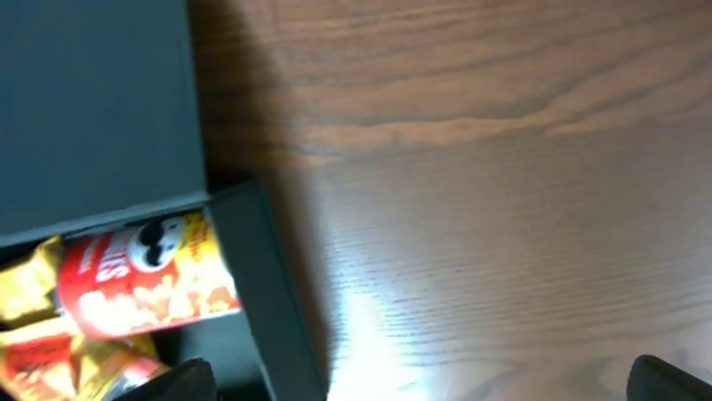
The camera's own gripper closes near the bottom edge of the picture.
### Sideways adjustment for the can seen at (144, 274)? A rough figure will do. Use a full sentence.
To line the gripper up with the can seen at (144, 274), it needs to move 152 millimetres to the left.

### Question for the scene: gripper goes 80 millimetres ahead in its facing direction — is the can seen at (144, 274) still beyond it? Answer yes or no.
Yes.

